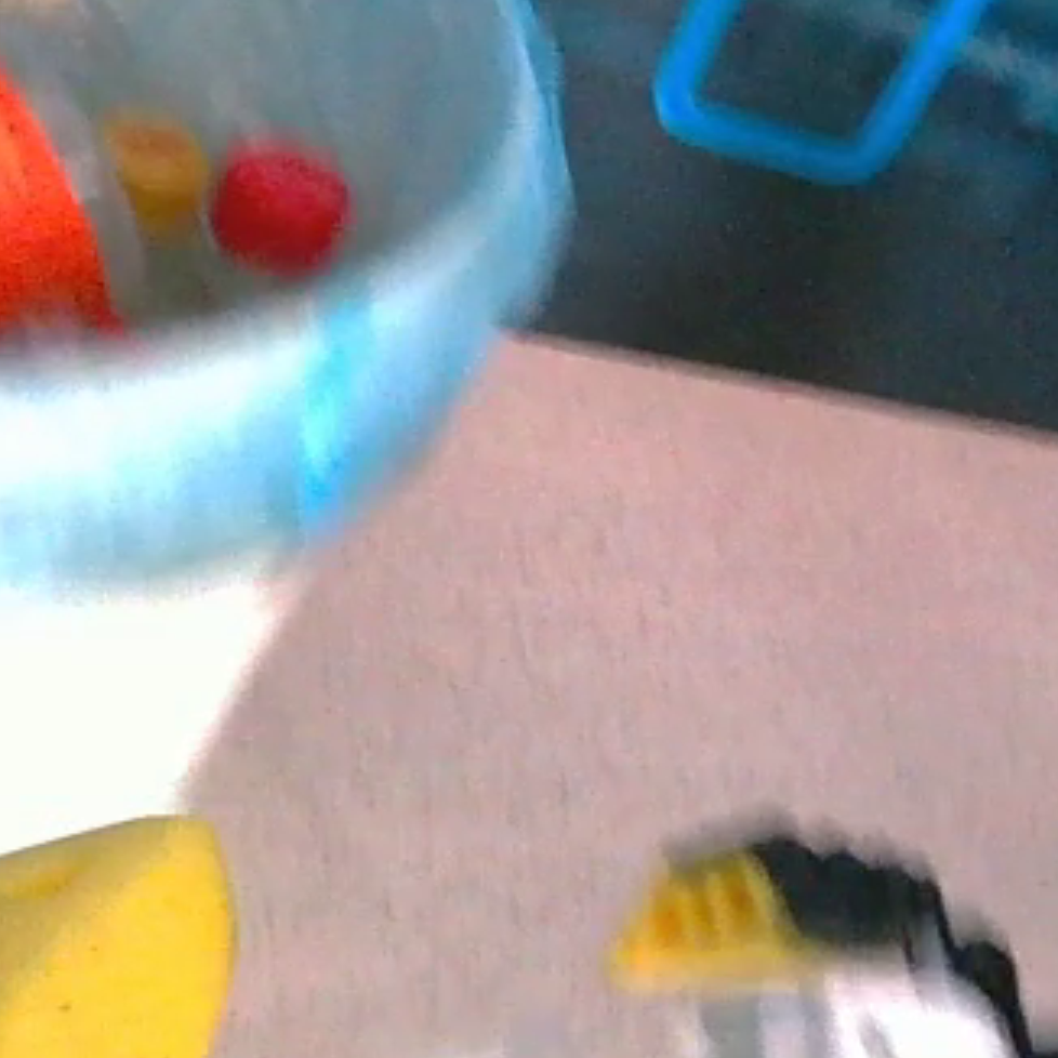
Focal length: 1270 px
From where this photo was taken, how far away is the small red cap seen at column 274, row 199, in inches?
11.3

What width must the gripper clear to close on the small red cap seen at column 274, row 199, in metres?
0.031

